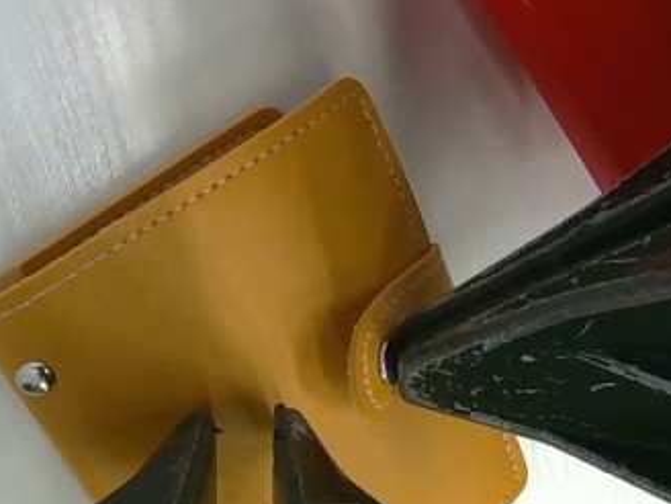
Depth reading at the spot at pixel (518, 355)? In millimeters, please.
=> 133 millimeters.
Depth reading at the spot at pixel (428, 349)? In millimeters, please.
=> 143 millimeters.
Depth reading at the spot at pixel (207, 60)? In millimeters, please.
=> 150 millimeters.
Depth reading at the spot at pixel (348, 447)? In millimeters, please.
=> 160 millimeters.
